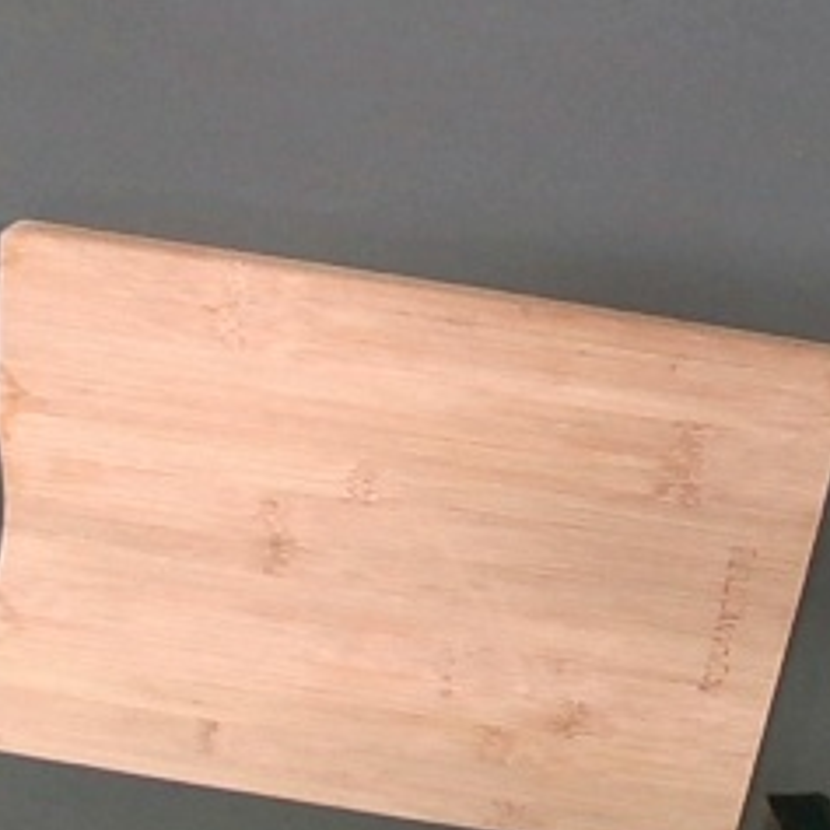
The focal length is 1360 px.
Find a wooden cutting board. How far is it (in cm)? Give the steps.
Pixel: (393, 548)
Endpoints: (6, 486), (792, 608)
Size in the image = sqrt((792 - 6)^2 + (608 - 486)^2) = 795 px
Actual size ≈ 32.2 cm
Depth = focal length * actual size / size in the image = 1360 * 32.2 / 795 = 55.1 cm
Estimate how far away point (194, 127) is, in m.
0.511
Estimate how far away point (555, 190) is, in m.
0.511
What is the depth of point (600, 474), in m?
0.533
